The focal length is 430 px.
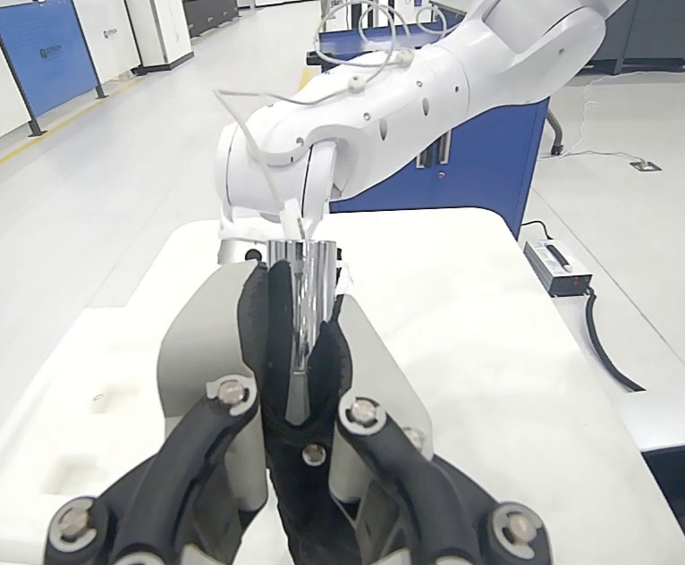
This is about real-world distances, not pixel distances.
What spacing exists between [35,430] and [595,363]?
143.2 centimetres

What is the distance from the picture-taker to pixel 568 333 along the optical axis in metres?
0.532

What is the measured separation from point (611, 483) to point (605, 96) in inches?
161.73

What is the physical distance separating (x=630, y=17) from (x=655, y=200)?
112.80 inches

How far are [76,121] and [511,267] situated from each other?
4790 millimetres

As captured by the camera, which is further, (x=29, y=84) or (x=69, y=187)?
(x=29, y=84)

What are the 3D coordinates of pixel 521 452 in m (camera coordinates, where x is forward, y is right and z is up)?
(0.402, 0.166, -0.158)

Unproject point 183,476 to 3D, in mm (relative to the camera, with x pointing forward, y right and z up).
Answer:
(73, -29, -35)

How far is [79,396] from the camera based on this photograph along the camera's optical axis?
42.4 centimetres

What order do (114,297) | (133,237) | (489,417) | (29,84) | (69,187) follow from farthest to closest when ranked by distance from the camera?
(29,84), (69,187), (133,237), (114,297), (489,417)

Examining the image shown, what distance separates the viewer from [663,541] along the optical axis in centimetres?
33.2

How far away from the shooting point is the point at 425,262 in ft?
2.211

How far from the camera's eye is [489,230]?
2.439 feet

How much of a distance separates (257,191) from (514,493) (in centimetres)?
33.8

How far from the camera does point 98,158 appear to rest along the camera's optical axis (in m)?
3.097

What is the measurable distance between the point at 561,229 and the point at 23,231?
2.746 meters

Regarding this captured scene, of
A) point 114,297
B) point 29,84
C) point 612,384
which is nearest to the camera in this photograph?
point 612,384

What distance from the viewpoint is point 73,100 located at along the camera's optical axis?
4.663m

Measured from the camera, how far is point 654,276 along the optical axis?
5.532 ft

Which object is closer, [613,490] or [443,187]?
[613,490]

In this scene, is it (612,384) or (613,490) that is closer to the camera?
(613,490)

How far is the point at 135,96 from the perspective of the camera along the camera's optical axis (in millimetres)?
4760

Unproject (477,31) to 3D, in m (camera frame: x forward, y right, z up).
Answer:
(0.403, 0.122, 0.226)
